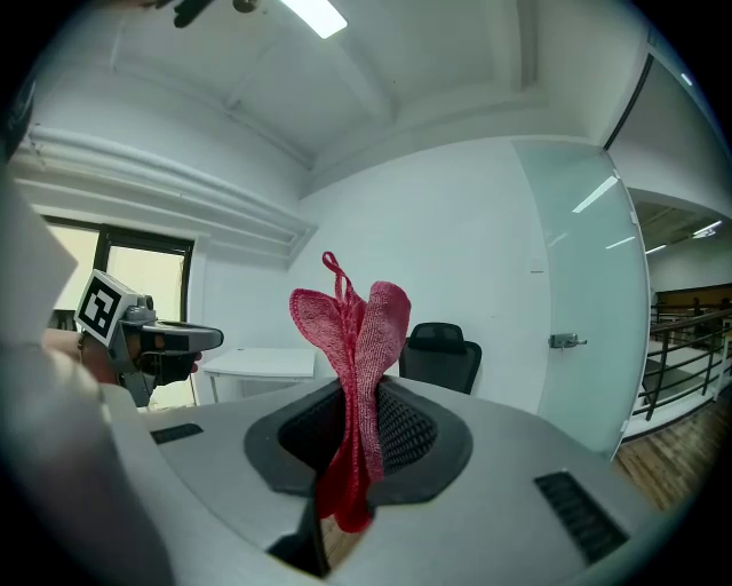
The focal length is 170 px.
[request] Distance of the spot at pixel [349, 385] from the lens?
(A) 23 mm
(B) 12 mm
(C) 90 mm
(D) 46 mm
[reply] C
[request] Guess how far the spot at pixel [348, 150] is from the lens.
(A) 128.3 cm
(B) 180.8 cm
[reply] B
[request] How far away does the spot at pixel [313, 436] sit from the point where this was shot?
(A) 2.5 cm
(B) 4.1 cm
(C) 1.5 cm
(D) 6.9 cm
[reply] D
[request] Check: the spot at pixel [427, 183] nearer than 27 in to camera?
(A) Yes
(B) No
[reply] B
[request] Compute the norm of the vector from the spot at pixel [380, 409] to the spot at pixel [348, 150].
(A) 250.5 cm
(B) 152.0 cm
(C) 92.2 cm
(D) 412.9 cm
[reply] A
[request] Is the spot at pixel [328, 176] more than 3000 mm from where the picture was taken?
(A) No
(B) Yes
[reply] A
